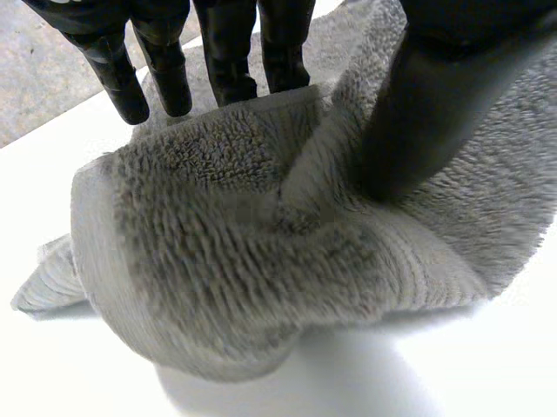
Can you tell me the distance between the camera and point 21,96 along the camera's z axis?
1.824 ft

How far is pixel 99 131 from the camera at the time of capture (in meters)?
0.439

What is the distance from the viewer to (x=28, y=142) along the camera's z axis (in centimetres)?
53.2

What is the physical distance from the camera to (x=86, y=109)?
0.552 metres

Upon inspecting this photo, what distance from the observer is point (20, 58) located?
0.538 metres

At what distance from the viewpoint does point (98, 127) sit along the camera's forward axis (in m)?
0.453
